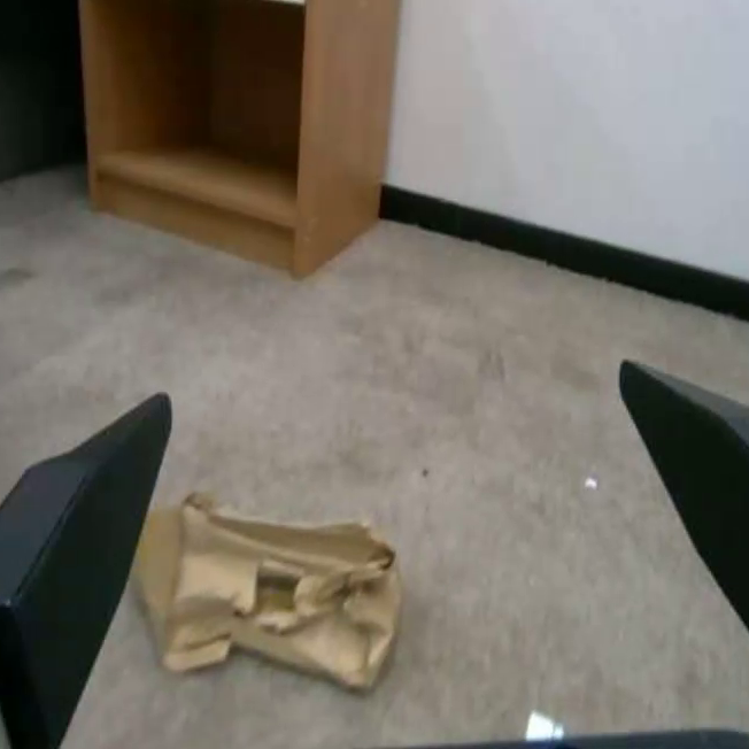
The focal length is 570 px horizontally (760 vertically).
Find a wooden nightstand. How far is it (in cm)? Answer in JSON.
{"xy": [239, 97], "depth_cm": 112.4}
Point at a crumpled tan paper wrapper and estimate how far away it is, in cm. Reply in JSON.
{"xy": [277, 600], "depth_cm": 35.6}
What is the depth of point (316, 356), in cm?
65.2
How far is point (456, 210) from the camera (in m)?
1.024
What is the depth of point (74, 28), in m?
0.961
